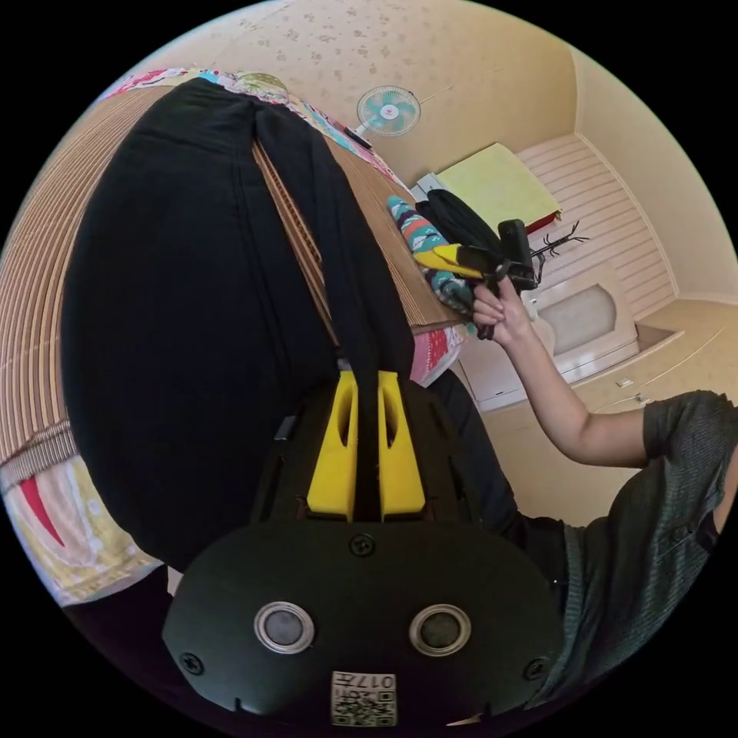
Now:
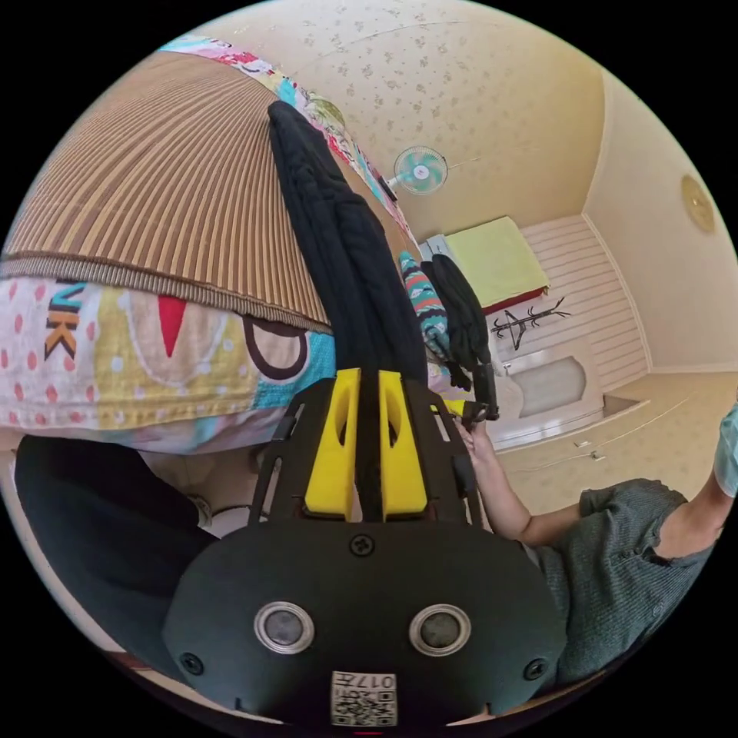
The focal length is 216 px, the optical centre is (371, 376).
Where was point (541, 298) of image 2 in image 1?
[555, 224]
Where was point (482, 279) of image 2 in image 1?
[488, 212]
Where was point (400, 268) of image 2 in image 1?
[392, 216]
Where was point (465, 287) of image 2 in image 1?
[477, 224]
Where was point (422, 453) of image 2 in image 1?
on the gripper
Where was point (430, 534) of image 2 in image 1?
on the gripper
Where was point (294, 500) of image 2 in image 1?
on the gripper
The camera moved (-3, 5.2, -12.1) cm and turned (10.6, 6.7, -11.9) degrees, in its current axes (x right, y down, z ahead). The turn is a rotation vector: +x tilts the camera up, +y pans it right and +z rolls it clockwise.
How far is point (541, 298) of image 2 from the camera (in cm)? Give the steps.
Match in image 1: (555, 224)
Lens distortion: too large to triangulate
Estimated depth ≈ 192.4 cm
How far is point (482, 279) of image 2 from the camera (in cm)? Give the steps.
Match in image 1: (488, 212)
Lens distortion: too large to triangulate
Estimated depth ≈ 200.7 cm
